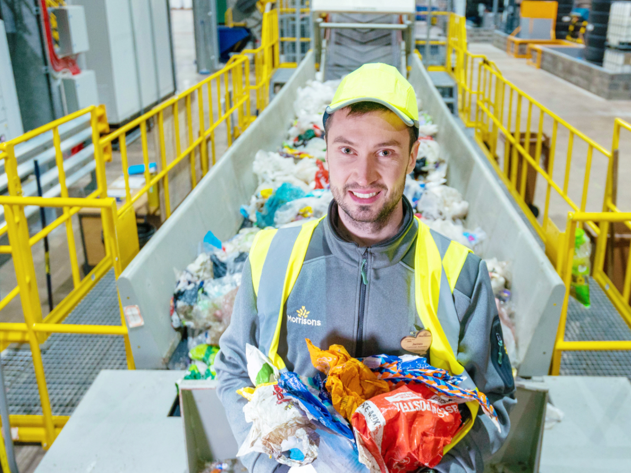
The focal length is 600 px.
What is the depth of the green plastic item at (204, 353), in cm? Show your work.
Edges: (189, 350), (213, 360)
True size ≈ 14.7 cm
Size in the image = √((213 - 189)² + (360 - 350)²) = 26 px
Distance = focal length × true size / size in the image = 600 × 14.7 / 26 = 339.2 cm
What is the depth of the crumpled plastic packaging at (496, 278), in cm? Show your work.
Edges: (496, 257), (506, 299)
True size ≈ 28.0 cm
Size in the image = √((506 - 496)² + (299 - 257)²) = 43 px
Distance = focal length × true size / size in the image = 600 × 28.0 / 43 = 390.7 cm
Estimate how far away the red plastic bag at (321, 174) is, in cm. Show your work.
Edges: (320, 159), (320, 189)
True size ≈ 28.6 cm
Size in the image = 189 - 159 = 30 px
Distance = focal length × true size / size in the image = 600 × 28.6 / 30 = 572.0 cm
